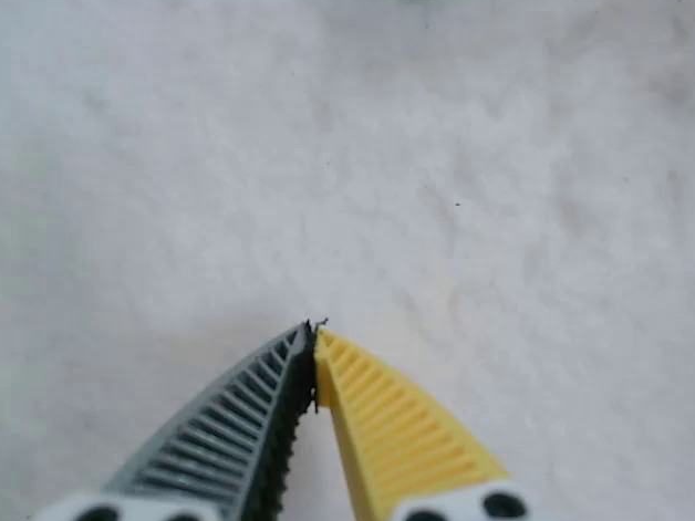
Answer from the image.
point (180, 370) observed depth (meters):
0.159
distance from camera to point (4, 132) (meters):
0.179
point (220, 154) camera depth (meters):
0.169
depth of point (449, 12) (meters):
0.166
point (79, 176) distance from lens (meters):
0.173
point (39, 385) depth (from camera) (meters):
0.166
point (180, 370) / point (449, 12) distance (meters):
0.146
